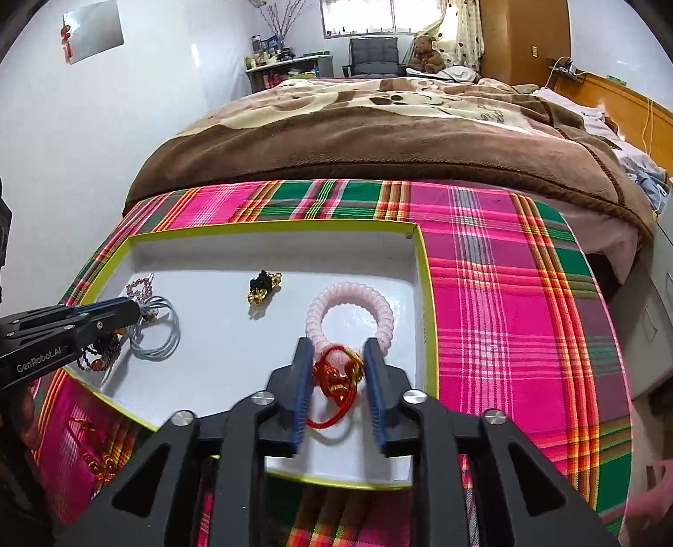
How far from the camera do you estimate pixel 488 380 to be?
0.12 meters

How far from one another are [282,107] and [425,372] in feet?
2.94

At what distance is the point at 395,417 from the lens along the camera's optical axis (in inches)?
2.85

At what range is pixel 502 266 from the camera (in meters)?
0.18

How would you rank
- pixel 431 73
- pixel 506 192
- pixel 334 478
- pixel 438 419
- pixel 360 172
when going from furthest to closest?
pixel 431 73, pixel 360 172, pixel 506 192, pixel 334 478, pixel 438 419

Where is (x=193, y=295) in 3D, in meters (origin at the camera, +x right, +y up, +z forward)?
(-0.114, -0.017, 0.191)

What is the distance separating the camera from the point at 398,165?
513mm

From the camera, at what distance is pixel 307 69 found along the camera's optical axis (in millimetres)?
1984

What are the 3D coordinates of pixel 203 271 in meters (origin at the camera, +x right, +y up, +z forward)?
(-0.114, 0.003, 0.209)

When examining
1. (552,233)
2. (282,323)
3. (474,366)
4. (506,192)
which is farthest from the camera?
(506,192)

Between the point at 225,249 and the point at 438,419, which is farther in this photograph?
the point at 225,249

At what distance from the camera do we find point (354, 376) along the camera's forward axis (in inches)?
4.70

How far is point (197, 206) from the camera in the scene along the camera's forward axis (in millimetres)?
297

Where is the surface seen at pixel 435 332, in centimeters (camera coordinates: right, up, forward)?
(4.5, -2.7, 11.4)

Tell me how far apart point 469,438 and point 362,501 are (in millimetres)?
69

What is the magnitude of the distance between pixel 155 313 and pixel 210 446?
0.16 metres

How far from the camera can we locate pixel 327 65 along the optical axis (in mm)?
2021

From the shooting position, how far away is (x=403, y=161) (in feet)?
1.68

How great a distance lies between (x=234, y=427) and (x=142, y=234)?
24.1cm

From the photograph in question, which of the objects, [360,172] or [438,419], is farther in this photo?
[360,172]

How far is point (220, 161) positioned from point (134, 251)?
449 mm

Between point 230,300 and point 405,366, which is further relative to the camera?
point 230,300

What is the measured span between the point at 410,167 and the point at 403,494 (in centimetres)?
54.1
